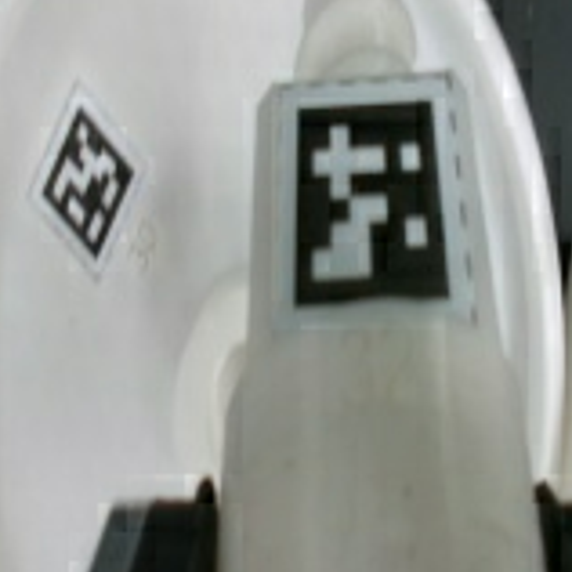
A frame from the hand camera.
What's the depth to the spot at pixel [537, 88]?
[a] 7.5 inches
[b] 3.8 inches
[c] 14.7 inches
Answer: a
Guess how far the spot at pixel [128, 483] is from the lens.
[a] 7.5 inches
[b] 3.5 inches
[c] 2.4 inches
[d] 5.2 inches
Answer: a
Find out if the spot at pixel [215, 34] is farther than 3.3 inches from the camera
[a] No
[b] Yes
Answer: b
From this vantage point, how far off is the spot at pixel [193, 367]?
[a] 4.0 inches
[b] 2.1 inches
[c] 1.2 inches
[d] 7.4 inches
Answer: d
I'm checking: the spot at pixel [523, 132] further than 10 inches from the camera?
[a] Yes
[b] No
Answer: b
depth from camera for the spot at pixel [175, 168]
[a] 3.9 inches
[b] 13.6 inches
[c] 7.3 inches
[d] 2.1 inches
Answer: c
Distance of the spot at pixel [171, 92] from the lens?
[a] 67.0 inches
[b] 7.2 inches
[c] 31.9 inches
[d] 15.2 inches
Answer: b
